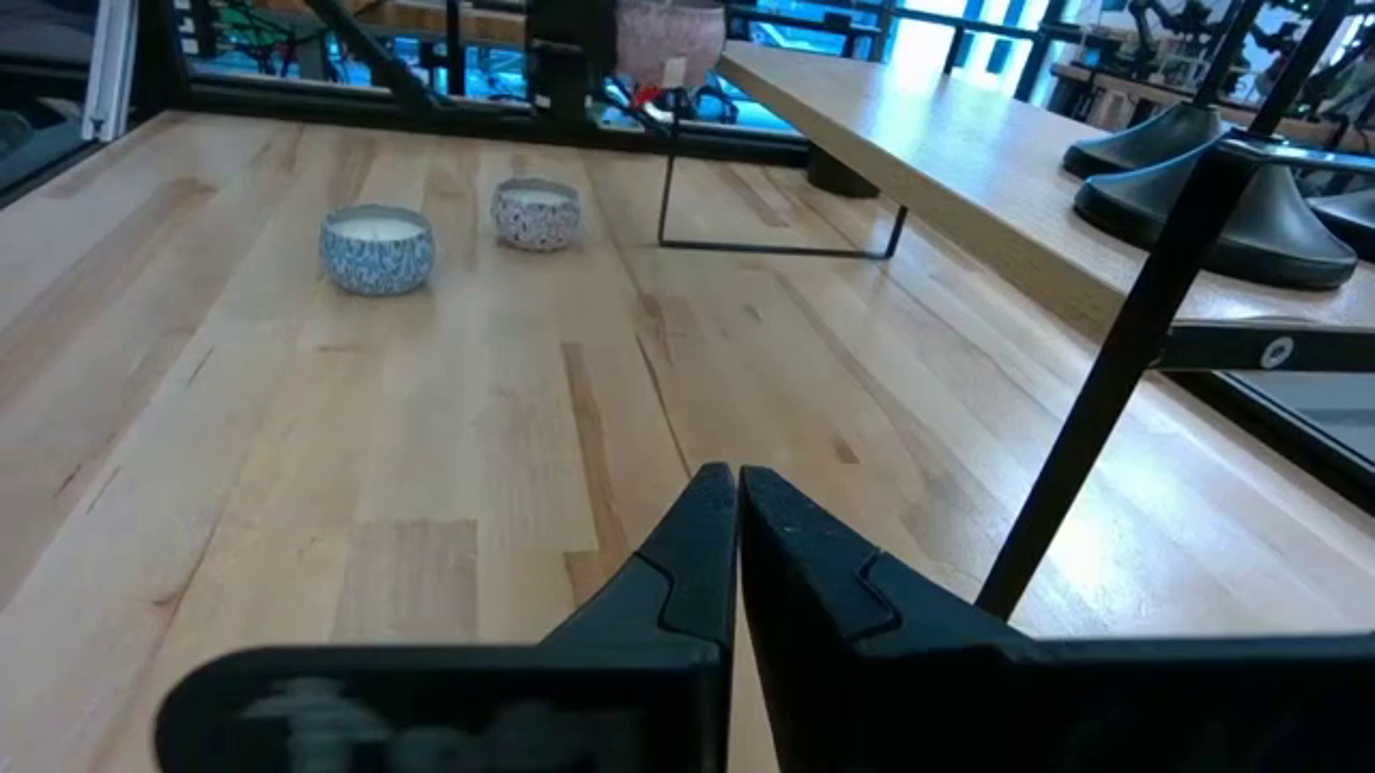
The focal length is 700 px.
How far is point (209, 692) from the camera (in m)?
0.036
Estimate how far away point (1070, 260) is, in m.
0.162
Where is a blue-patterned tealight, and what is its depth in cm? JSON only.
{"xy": [374, 237], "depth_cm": 38.0}
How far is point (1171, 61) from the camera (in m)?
3.252
